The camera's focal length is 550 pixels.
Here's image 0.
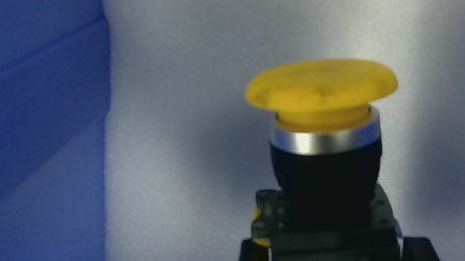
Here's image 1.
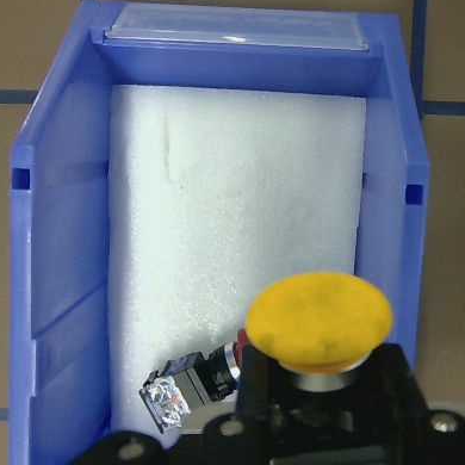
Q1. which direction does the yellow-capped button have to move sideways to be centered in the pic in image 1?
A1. left

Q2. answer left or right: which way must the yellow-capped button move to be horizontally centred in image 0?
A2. left

